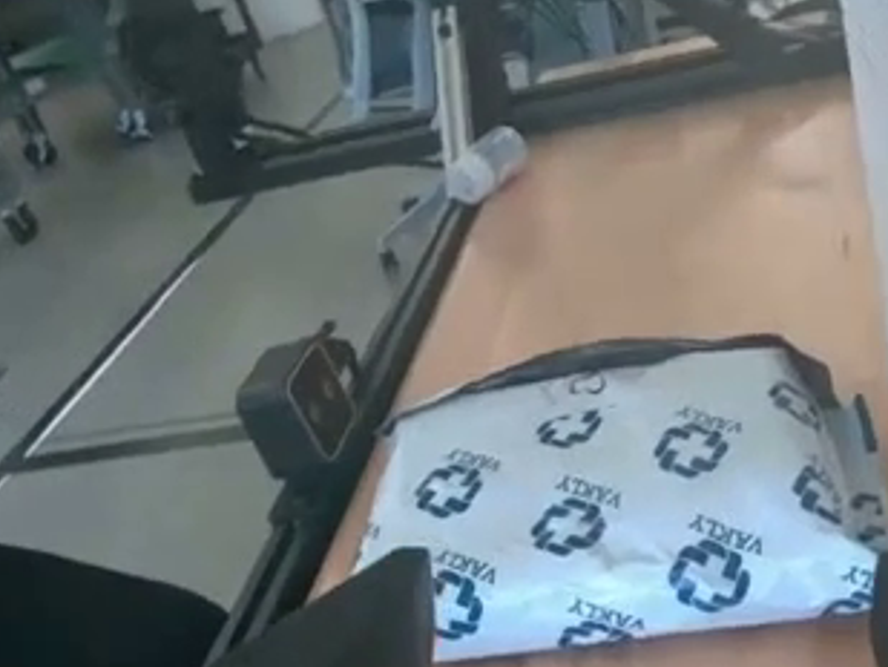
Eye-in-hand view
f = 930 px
The estimate for the length of the pack at <633, 510> is one hundred eighty-seven millimetres.
